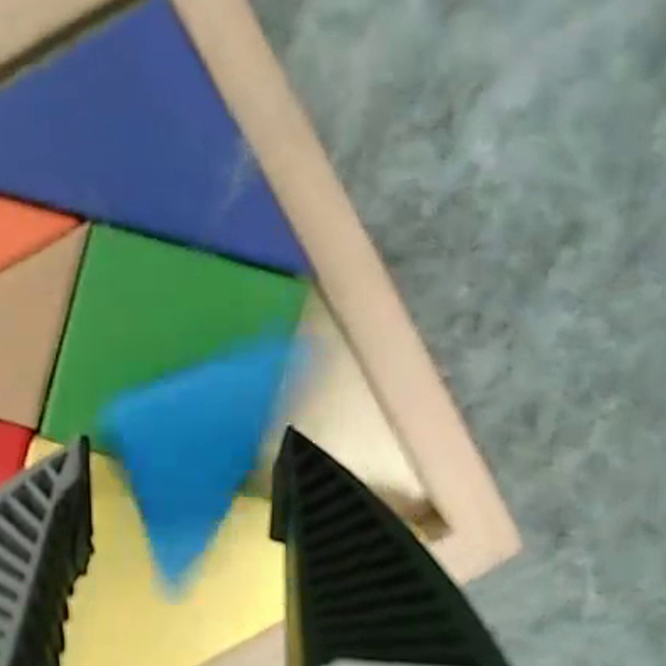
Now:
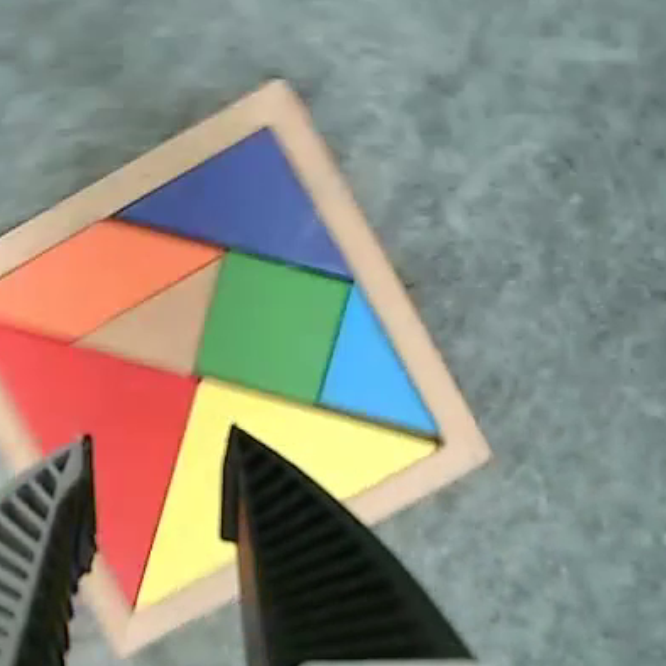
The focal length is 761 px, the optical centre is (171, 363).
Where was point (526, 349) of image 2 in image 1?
[583, 364]
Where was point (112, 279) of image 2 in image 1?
out of view
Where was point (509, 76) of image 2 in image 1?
out of view
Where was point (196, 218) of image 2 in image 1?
[25, 151]
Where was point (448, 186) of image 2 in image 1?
[470, 85]
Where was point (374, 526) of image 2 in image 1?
hidden
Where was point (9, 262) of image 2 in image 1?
out of view
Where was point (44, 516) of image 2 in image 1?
on the gripper
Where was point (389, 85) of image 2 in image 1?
out of view
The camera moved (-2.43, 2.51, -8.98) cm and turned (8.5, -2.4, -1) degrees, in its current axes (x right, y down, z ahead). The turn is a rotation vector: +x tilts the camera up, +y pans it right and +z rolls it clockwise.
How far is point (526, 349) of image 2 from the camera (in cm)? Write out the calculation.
Same point in image 1: (583, 364)
Lens distortion: small
With the camera's turn undone = (583, 364) rotated by (-8.5, 2.4, 1) degrees = (630, 487)
Disparity in y = 487 - 349 = 138 px
Pixels from centre = 487 - 363 = 124 px
Depth = (focal length × move down - pixels from centre × move ahead) / disparity = (761 × 2.51 - 124 × (-8.98)) / 138 = (1910.11 - (-1113.52)) / 138 = 3023.63 / 138 = 21.9 cm
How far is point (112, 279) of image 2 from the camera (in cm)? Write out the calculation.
Same point in image 1: out of view, so can't triangulate
Depth ≈ 21.4 cm
